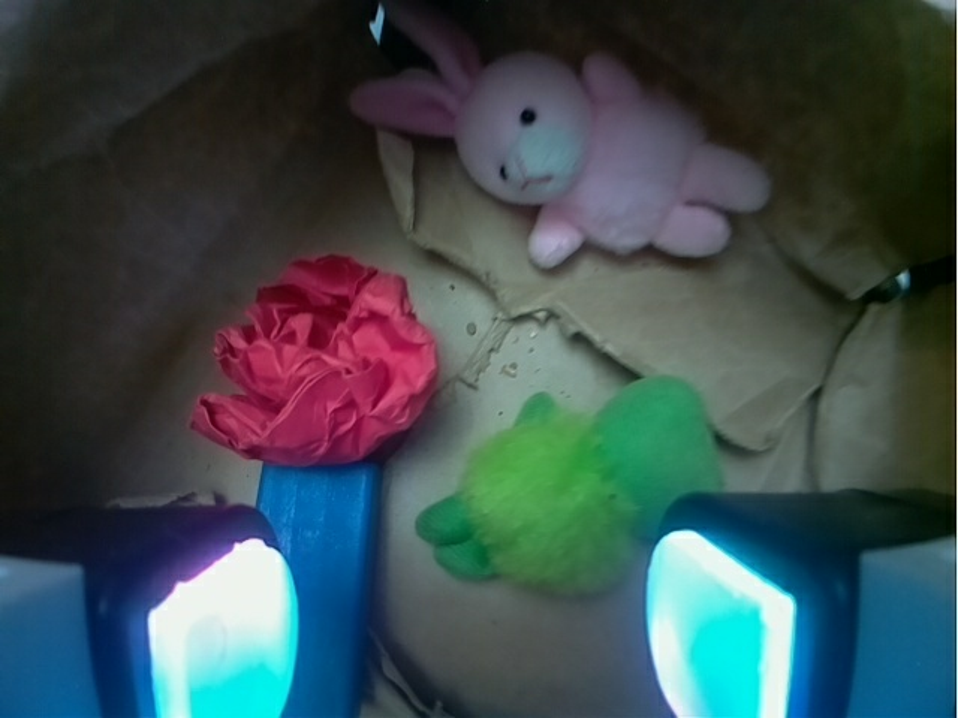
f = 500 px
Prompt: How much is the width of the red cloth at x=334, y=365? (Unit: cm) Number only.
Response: 4.8

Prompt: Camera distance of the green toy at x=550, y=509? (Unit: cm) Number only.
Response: 10.7

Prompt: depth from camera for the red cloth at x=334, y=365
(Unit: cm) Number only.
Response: 9.8

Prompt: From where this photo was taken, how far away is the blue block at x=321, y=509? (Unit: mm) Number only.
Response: 121

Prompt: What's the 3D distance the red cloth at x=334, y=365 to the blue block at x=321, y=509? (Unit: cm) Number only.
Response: 4.3

